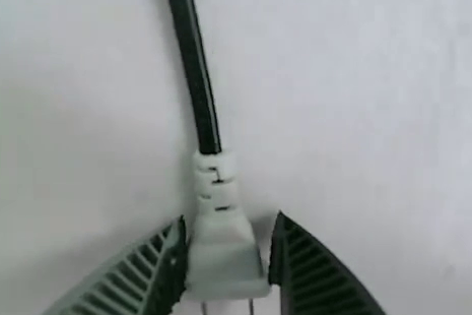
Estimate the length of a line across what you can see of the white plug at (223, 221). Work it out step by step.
Real size ≈ 3.8 cm
Opposite edges: (220, 153), (228, 299)
Size in pixels = √((228 - 220)² + (299 - 153)²) = 146 px
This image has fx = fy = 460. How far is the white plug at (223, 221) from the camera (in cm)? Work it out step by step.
Depth = focal length · real size / size in pixels = 460 · 3.8 / 146 = 12.0 cm
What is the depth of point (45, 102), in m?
0.116
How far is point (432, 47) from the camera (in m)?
0.118
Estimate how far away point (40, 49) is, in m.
0.110
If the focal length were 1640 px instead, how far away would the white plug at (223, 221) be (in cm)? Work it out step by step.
Depth = focal length · real size / size in pixels = 1640 · 3.8 / 146 = 42.7 cm
